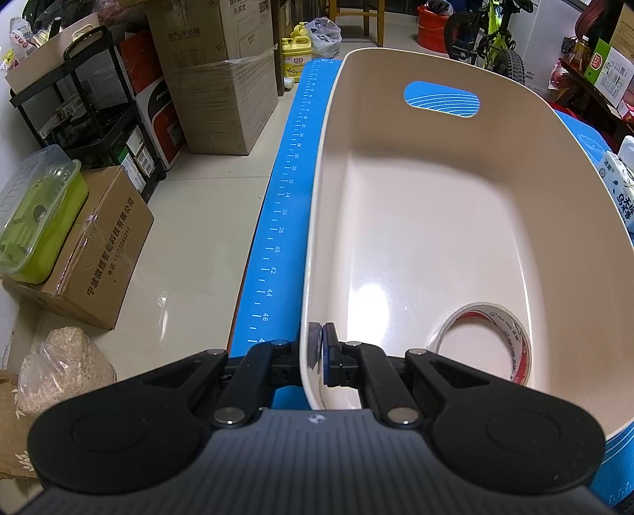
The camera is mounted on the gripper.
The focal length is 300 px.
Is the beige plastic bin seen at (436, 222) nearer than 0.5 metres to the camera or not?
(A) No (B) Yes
B
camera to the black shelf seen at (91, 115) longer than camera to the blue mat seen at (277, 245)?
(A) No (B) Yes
B
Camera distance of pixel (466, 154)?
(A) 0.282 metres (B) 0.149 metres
A
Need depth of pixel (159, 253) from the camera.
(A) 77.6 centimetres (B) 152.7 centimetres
A
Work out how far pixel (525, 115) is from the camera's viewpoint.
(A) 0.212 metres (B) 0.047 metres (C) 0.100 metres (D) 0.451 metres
A
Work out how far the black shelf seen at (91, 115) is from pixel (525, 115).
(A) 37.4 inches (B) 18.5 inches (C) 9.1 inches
A
